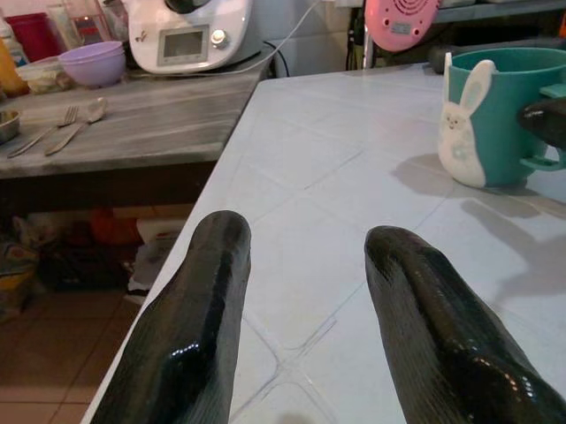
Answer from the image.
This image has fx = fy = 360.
What distance is the spot at pixel (48,27) from the camera at in cm? -> ~96.6 cm
What distance is the spot at pixel (22,222) from the camera at in cm? -> ~105.8 cm
What distance is the spot at pixel (466,186) from the camera at in cm? -> ~30.2 cm
